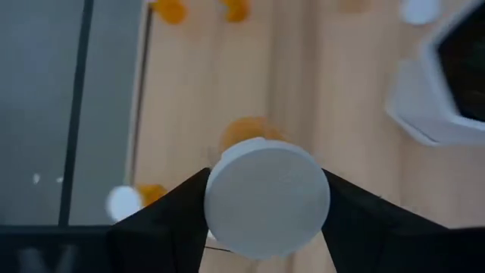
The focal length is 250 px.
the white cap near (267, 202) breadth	1.7 inches
